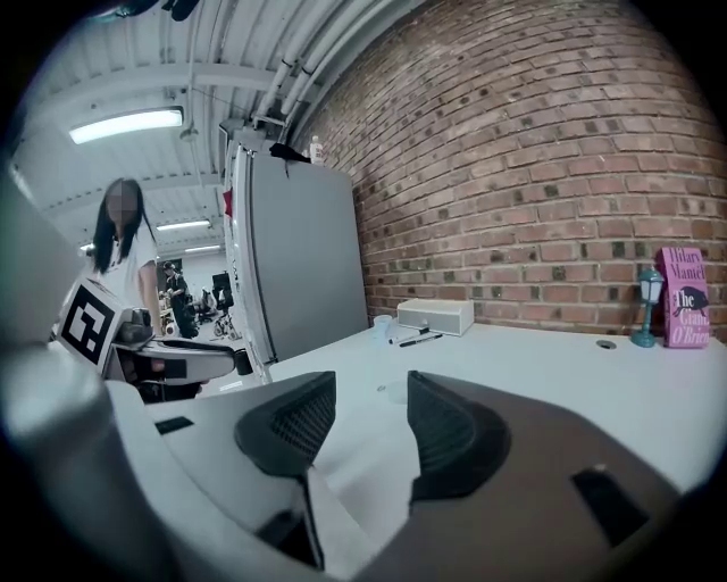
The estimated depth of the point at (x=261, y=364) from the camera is 22.0 inches.
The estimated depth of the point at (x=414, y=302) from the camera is 26.0 inches.
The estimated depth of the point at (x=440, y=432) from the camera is 2.9 inches.
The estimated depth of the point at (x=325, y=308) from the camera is 29.1 inches.
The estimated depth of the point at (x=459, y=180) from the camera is 19.7 inches.
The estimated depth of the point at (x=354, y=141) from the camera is 33.0 inches.
